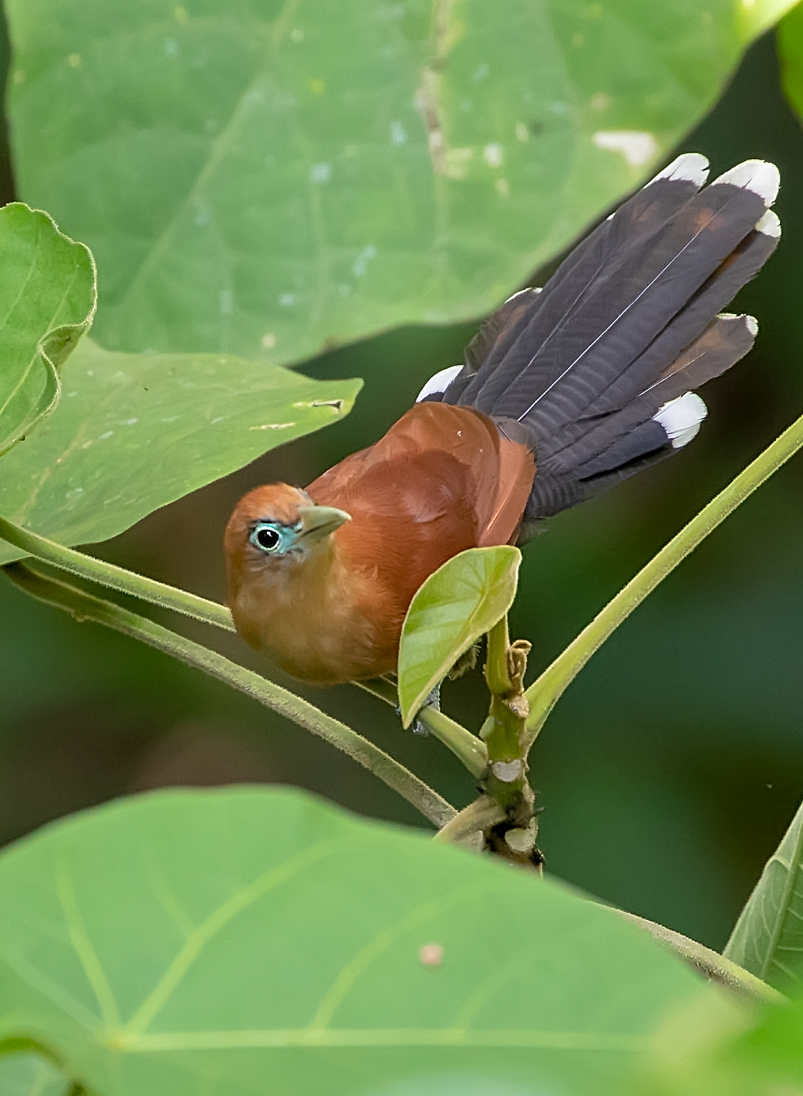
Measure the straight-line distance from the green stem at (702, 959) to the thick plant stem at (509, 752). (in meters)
0.081 m

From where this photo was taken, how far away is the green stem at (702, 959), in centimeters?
52.3 cm

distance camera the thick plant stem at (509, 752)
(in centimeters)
53.1 cm

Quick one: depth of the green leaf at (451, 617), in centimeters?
48.6 cm

